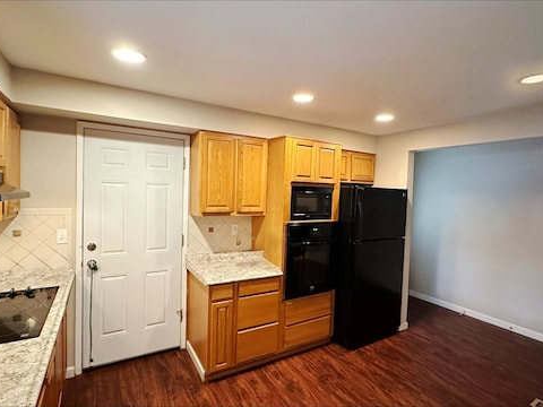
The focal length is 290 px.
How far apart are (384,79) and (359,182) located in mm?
1878

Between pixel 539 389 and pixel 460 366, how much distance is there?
576 millimetres

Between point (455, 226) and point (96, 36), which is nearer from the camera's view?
point (96, 36)

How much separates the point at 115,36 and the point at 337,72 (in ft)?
4.24

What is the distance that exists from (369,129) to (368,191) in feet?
2.84

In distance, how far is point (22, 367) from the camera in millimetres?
1171

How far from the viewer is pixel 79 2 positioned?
1.26 m

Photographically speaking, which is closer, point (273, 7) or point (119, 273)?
point (273, 7)

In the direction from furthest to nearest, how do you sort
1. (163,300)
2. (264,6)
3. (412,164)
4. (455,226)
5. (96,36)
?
(455,226), (412,164), (163,300), (96,36), (264,6)

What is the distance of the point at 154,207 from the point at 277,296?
1471mm

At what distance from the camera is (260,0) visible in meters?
1.19

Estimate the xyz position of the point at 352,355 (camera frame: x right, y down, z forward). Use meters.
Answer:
(0.84, 1.58, 3.03)

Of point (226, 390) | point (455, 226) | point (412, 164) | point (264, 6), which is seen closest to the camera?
point (264, 6)

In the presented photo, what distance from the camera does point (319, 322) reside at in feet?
10.3

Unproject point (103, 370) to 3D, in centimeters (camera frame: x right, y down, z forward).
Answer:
(-152, 151, 266)

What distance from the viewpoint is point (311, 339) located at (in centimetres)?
309

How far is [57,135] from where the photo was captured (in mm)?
2427

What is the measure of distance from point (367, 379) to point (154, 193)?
262cm

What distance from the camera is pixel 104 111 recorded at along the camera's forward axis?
89.8 inches

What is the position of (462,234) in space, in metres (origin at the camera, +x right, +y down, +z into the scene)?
(2.74, 0.45, 4.19)

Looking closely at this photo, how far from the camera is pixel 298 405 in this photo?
229cm

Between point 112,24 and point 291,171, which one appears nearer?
point 112,24

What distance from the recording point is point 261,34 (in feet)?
4.78
